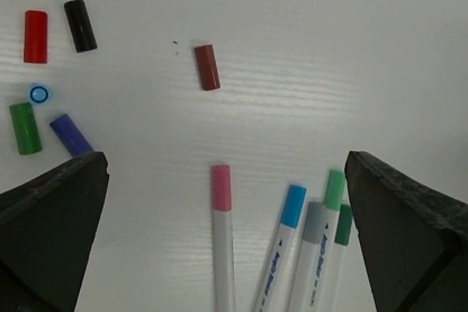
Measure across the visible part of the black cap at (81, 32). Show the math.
True size ≈ 3.0 cm
Edges: (73, 0), (87, 50)
Size in pixels = √((87 - 73)² + (50 - 0)²) = 52 px
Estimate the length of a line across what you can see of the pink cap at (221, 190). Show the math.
True size ≈ 3.1 cm
Edges: (220, 165), (222, 210)
Size in pixels = √((222 - 220)² + (210 - 165)²) = 45 px
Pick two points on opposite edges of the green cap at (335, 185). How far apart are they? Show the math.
True size ≈ 3.0 cm
Edges: (331, 209), (339, 170)
Size in pixels = √((339 - 331)² + (209 - 170)²) = 40 px
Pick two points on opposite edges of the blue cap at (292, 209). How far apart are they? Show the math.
True size ≈ 3.1 cm
Edges: (288, 225), (299, 185)
Size in pixels = √((299 - 288)² + (225 - 185)²) = 41 px
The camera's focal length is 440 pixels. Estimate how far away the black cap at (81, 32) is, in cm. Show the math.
Depth = focal length · true size / size in pixels = 440 · 3.0 / 52 = 25.4 cm
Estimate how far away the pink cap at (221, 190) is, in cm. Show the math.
Depth = focal length · true size / size in pixels = 440 · 3.1 / 45 = 30.3 cm
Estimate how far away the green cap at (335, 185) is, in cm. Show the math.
Depth = focal length · true size / size in pixels = 440 · 3.0 / 40 = 33.0 cm
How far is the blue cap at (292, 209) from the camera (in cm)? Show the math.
Depth = focal length · true size / size in pixels = 440 · 3.1 / 41 = 33.3 cm
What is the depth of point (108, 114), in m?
0.28
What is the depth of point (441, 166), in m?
0.39
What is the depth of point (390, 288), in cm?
10.9
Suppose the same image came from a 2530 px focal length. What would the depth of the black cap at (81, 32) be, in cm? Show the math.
Depth = focal length · true size / size in pixels = 2530 · 3.0 / 52 = 146.0 cm
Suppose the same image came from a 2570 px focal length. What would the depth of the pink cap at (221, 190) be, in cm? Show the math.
Depth = focal length · true size / size in pixels = 2570 · 3.1 / 45 = 177.0 cm
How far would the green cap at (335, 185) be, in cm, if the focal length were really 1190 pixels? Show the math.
Depth = focal length · true size / size in pixels = 1190 · 3.0 / 40 = 89.2 cm
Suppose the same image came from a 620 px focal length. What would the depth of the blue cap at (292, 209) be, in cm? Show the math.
Depth = focal length · true size / size in pixels = 620 · 3.1 / 41 = 46.9 cm
